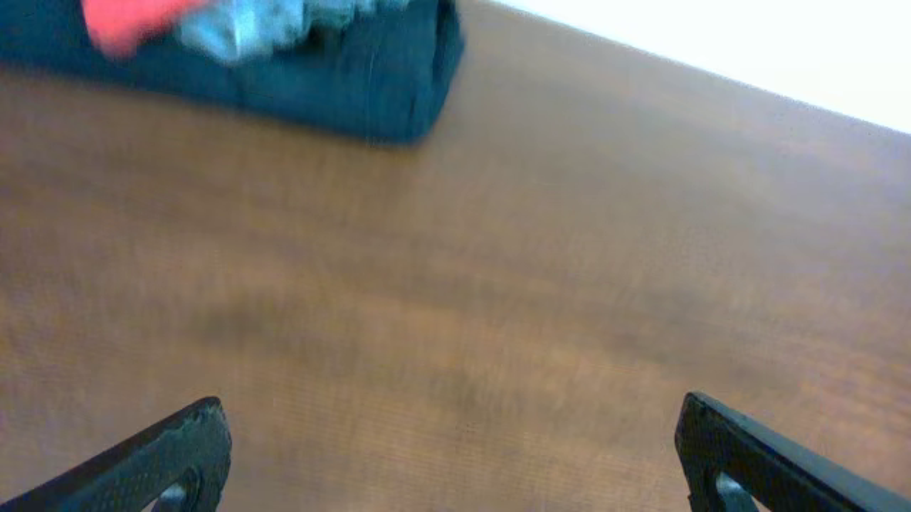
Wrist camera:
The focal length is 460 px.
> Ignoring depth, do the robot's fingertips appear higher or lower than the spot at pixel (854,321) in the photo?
In the photo, the robot's fingertips appear lower than the spot at pixel (854,321).
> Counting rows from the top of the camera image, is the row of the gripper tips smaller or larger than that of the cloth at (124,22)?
The row number is larger for the gripper tips.
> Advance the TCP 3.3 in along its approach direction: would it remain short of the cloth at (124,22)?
Yes.
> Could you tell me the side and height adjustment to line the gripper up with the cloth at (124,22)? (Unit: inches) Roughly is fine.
Correction is 6 in left and 3 in up.
